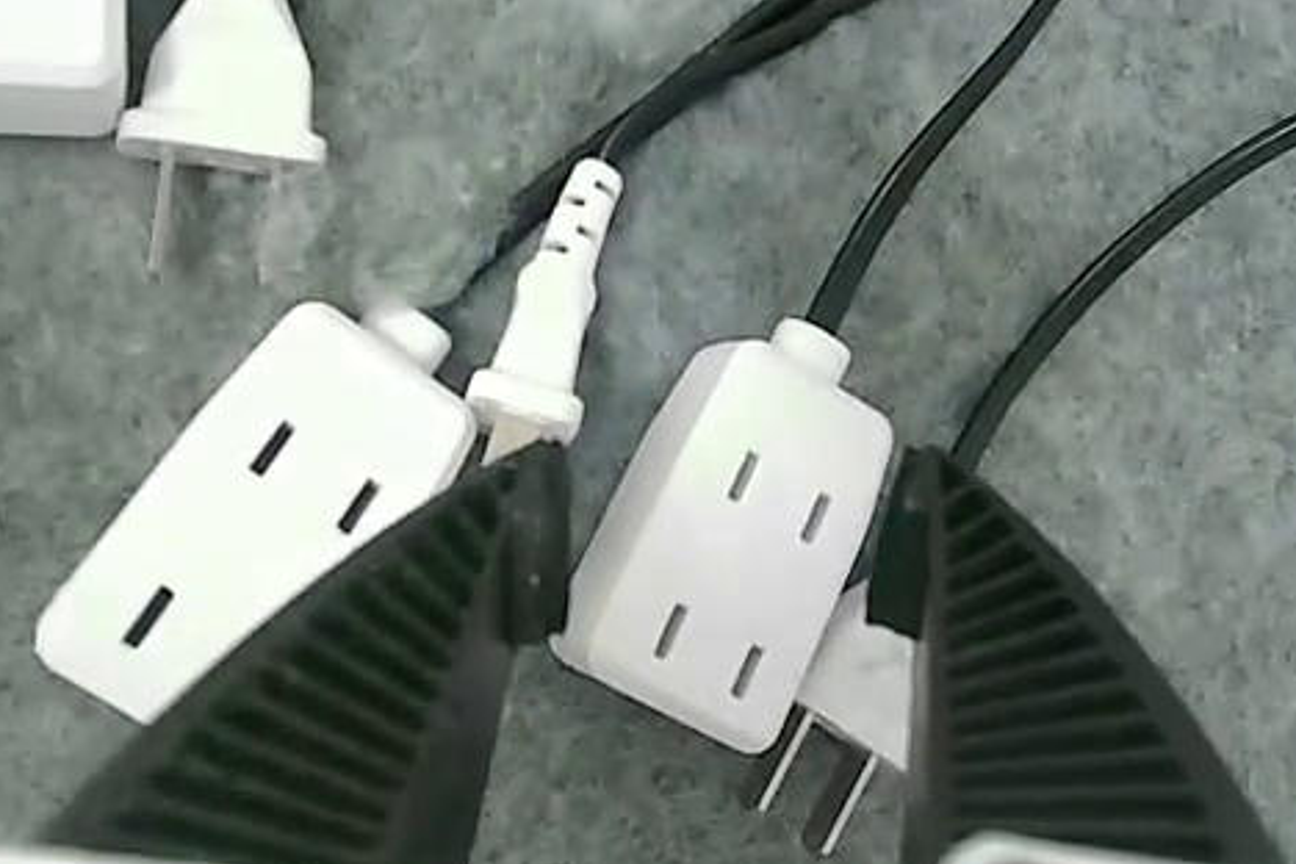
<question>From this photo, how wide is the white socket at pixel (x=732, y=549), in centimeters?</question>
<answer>~3.2 centimeters</answer>
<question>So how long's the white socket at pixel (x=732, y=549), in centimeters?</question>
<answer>~5.5 centimeters</answer>
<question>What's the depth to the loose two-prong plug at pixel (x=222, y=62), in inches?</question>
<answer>~5.8 inches</answer>
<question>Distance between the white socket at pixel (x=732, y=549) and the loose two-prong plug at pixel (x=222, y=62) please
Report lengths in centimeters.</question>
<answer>~8.6 centimeters</answer>
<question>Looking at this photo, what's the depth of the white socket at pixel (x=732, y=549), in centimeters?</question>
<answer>~15.8 centimeters</answer>
